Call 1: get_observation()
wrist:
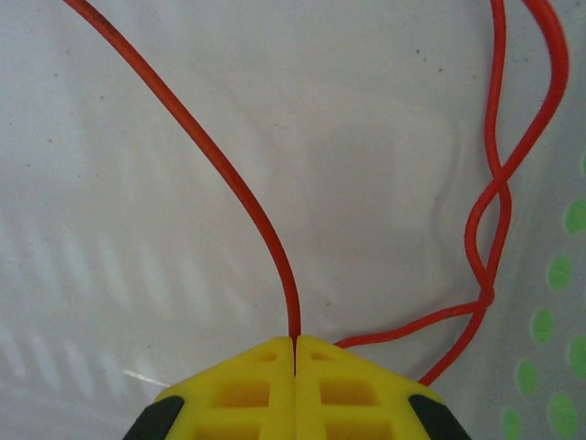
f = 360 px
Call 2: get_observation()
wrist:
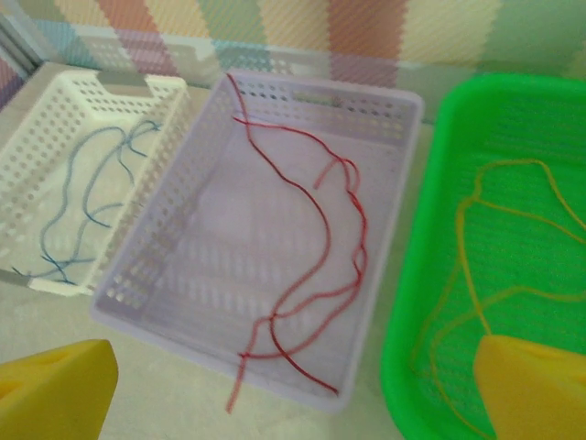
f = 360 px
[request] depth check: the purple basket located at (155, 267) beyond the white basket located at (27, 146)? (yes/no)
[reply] no
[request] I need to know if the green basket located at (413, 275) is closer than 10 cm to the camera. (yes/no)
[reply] no
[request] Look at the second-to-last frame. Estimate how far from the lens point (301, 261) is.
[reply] It's about 12.2 cm away.
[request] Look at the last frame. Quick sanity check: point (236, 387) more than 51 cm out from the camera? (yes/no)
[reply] no
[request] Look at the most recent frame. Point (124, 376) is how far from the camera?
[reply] Roughly 38.5 cm.
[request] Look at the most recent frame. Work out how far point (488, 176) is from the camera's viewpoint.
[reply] It's 42.6 cm away.
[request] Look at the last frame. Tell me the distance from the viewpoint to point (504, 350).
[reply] Approximately 8.2 cm.
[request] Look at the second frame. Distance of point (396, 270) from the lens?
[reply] Around 39.2 cm.
